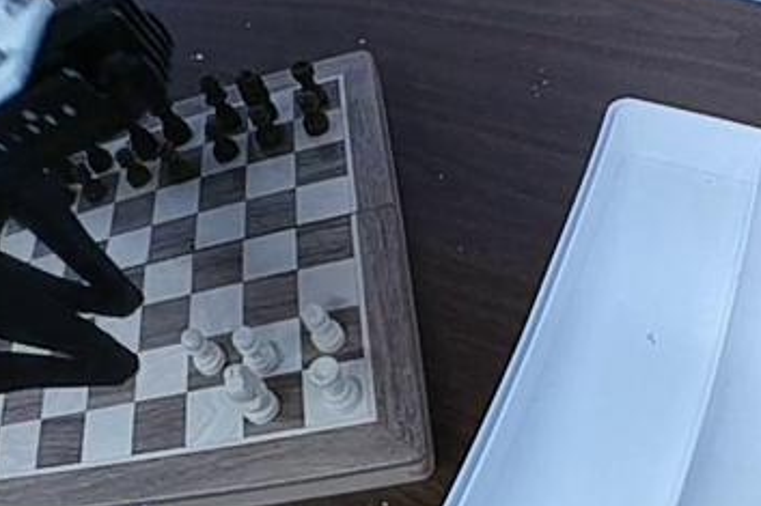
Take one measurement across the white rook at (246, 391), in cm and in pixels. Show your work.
Physical size ≈ 3.2 cm
Edges: (227, 369), (271, 419)
Size in the image = √((271 - 227)² + (419 - 369)²) = 67 px
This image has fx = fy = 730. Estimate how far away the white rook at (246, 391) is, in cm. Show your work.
Depth = focal length × physical size / size in the image = 730 × 3.2 / 67 = 34.9 cm
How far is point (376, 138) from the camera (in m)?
0.417
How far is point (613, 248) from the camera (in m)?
0.364
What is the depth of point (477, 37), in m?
0.484
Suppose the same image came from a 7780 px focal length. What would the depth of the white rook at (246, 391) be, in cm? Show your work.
Depth = focal length × physical size / size in the image = 7780 × 3.2 / 67 = 371.6 cm
